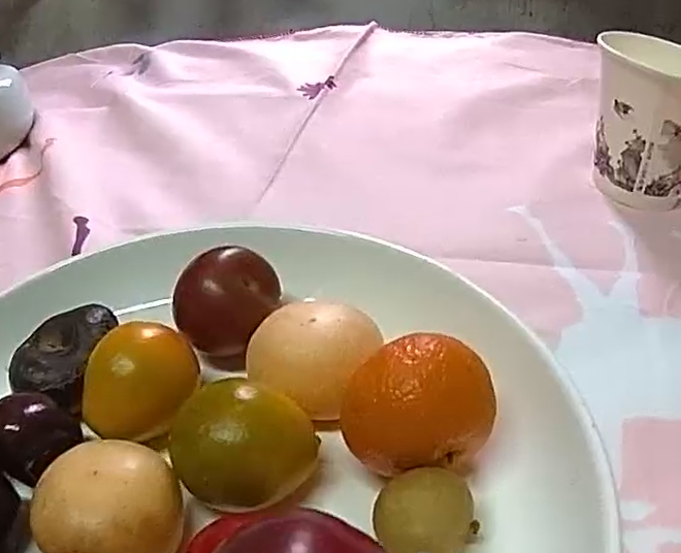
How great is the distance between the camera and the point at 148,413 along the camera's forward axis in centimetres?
19.1

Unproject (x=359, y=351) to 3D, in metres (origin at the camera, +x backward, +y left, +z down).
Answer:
(-0.200, -0.006, 0.024)

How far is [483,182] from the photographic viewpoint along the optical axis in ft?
1.14

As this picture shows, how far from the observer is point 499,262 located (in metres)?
0.28

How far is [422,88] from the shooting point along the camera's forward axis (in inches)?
18.01

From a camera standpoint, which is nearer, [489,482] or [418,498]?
[418,498]

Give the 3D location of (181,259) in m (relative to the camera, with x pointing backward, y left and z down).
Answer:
(-0.257, 0.065, -0.008)

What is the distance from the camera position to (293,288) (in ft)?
0.81

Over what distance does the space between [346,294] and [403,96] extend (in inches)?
9.86

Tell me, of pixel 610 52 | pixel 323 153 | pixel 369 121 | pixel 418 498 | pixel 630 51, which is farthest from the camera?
pixel 369 121

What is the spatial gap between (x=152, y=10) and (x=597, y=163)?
3.237 feet

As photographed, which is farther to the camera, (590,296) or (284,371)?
(590,296)

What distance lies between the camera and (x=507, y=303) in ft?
0.85

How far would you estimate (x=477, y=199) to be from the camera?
33.1 centimetres

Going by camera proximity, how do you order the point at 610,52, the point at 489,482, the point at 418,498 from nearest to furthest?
the point at 418,498 → the point at 489,482 → the point at 610,52

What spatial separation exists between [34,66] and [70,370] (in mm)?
608

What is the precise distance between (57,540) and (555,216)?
269mm

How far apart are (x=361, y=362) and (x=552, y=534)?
79 mm

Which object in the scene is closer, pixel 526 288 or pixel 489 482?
pixel 489 482

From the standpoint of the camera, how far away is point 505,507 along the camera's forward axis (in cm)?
17.1

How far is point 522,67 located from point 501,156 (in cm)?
16.0

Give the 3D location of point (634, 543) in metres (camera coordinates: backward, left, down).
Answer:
(-0.165, -0.091, 0.076)

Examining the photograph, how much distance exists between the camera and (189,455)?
6.68 inches
